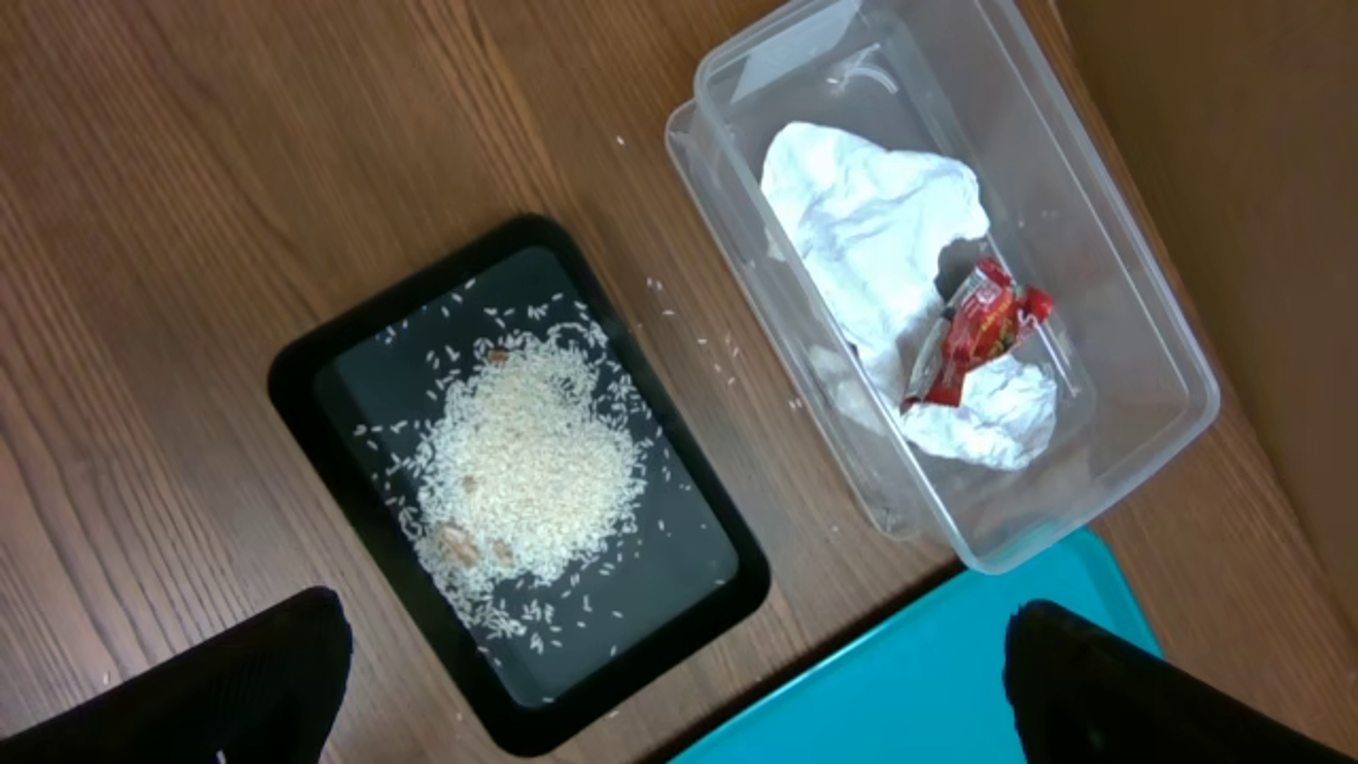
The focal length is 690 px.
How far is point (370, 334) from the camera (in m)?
0.410
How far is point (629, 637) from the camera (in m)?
0.434
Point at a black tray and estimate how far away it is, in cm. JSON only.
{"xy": [351, 374], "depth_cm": 40.8}
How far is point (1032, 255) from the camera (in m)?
0.464
